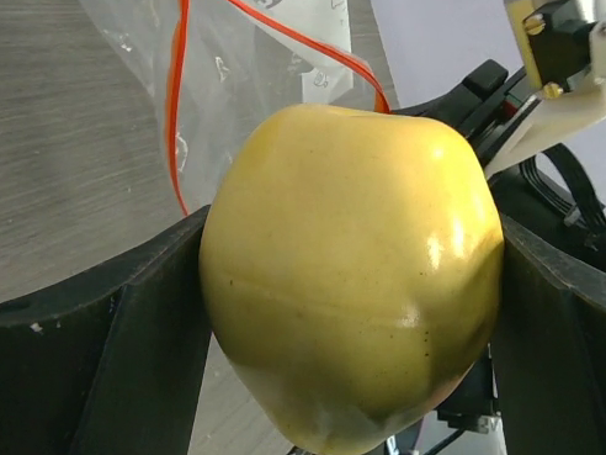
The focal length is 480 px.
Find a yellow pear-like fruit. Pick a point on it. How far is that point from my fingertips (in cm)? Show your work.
Where the fingertips would meet: pixel (347, 219), depth ≈ 14.9 cm
Yellow pear-like fruit: pixel (352, 236), depth ≈ 9.5 cm
Ahead = object depth − fingertip depth = 9.5 − 14.9 = -5.4 cm
Right of the fingertips ≈ 0.2 cm
Down from the fingertips ≈ -0.3 cm
Distance = √(ahead² + right² + down²) = √((-5.4)² + 0.2² + (-0.3)²) = 5.4 cm
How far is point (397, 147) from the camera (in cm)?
10.2
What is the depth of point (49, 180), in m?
0.31
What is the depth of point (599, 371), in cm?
7.1
